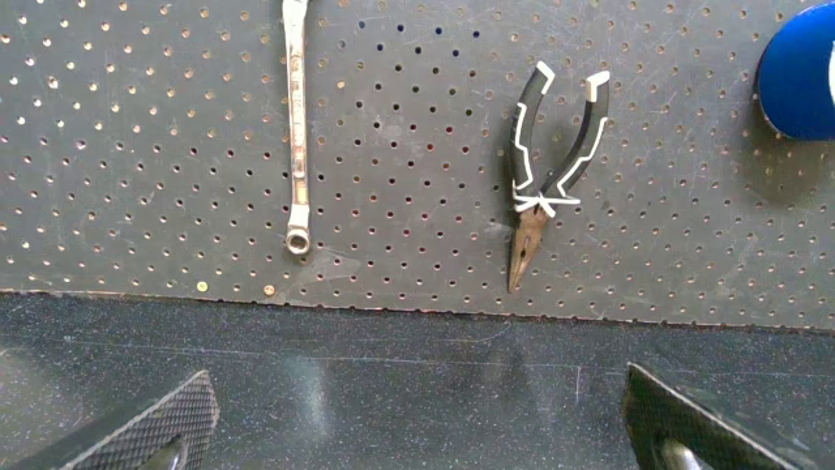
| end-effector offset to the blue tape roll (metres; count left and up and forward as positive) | (-0.236, 0.041, 0.233) |
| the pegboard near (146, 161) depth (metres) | 0.299 |
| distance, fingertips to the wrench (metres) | 0.239 |
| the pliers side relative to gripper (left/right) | right |
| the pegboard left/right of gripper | left |
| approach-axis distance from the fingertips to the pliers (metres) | 0.200 |
